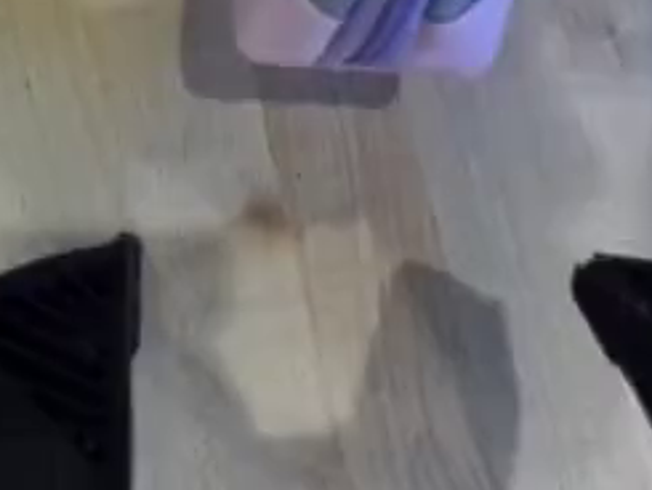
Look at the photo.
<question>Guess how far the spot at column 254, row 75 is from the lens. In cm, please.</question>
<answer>Approximately 29.6 cm</answer>
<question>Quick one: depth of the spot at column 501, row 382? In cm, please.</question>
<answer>Approximately 30.7 cm</answer>
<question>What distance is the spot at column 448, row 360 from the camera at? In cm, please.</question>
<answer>Approximately 30.3 cm</answer>
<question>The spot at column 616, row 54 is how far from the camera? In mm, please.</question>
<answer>Approximately 333 mm</answer>
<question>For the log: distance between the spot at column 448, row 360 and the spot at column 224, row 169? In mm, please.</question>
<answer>Approximately 88 mm</answer>
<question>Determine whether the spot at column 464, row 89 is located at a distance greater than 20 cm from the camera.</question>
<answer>Yes</answer>
